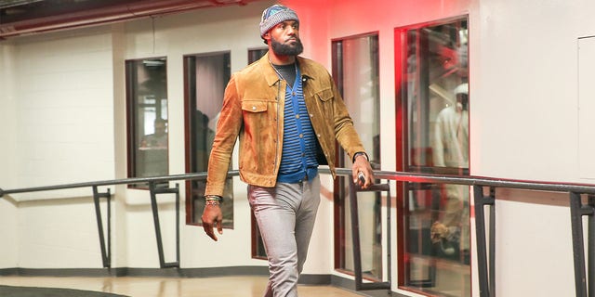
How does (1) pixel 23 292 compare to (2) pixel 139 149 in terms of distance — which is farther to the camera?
(2) pixel 139 149

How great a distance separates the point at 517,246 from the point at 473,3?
5.22 feet

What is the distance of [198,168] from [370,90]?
3.02 meters

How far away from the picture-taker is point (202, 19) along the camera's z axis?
9.85 m

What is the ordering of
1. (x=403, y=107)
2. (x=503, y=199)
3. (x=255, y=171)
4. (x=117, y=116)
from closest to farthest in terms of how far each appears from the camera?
(x=255, y=171), (x=503, y=199), (x=403, y=107), (x=117, y=116)

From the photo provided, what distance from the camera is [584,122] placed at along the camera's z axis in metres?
5.32

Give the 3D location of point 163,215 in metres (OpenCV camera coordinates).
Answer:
(-1.43, 0.72, 10.52)

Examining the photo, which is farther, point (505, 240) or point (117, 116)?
point (117, 116)

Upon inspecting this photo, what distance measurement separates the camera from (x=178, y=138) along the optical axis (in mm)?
10398

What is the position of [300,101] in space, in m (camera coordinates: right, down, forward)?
(0.02, -0.23, 4.76)

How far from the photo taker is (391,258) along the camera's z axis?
7402 mm

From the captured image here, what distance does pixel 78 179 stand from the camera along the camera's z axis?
37.7 ft

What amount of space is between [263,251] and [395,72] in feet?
9.09

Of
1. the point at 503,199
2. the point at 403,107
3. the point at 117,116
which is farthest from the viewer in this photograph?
the point at 117,116

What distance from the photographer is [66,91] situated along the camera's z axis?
452 inches

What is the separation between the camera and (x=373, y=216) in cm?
779

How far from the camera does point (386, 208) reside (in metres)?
7.46

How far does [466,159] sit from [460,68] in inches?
24.4

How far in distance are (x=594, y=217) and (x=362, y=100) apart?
3.23 m

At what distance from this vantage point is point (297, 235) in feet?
16.0

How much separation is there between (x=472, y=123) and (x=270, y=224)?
7.05ft

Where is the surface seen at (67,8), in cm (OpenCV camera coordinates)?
(-233, -142, 1000)

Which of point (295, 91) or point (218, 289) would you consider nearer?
point (295, 91)
